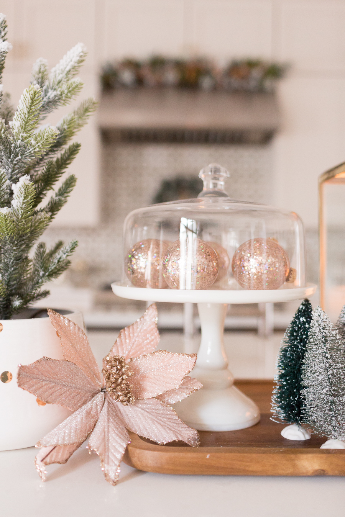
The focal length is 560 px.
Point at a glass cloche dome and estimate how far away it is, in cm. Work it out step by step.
Pixel: (212, 244)
Edges: (124, 242), (303, 245)
Size in the image = √((303 - 124)² + (245 - 242)²) = 179 px
Real size ≈ 23.4 cm
Depth = focal length × real size / size in the image = 560 × 23.4 / 179 = 73.2 cm
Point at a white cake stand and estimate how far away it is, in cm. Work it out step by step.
Pixel: (213, 355)
Edges: (209, 292), (223, 429)
Size in the image = √((223 - 209)² + (429 - 292)²) = 138 px
Real size ≈ 16.8 cm
Depth = focal length × real size / size in the image = 560 × 16.8 / 138 = 68.2 cm
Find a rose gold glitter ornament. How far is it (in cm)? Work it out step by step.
Pixel: (260, 264)
Edges: (232, 264), (289, 265)
Size in the image = √((289 - 232)² + (265 - 264)²) = 57 px
Real size ≈ 7.2 cm
Depth = focal length × real size / size in the image = 560 × 7.2 / 57 = 70.7 cm
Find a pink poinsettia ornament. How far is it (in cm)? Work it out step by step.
Pixel: (110, 394)
Edges: (44, 401), (196, 380)
Size in the image = √((196 - 44)² + (401 - 380)²) = 153 px
Real size ≈ 16.0 cm
Depth = focal length × real size / size in the image = 560 × 16.0 / 153 = 58.6 cm
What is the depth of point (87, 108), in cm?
67.7
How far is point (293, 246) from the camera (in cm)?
79.4
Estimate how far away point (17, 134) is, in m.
0.59
